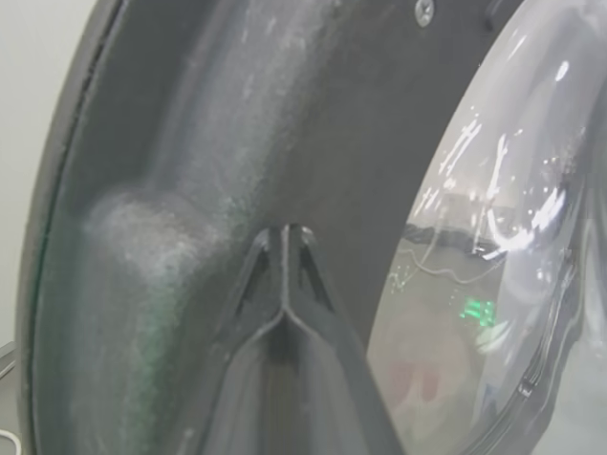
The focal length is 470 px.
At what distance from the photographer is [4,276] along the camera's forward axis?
76.4 cm

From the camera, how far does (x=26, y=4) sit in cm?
60.4

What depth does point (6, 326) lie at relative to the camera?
31.79 inches

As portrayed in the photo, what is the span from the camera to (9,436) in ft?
2.465
